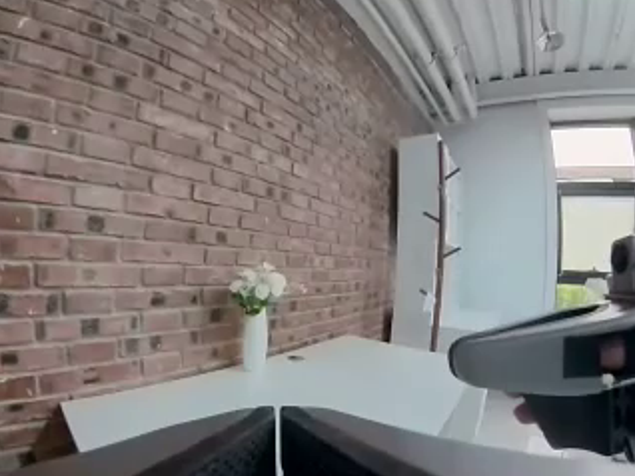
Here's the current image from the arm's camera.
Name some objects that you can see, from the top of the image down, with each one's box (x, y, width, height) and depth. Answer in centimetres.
1. white flower bouquet: [230, 262, 58, 54], 81.3 cm
2. white vase: [242, 310, 26, 62], 89.1 cm

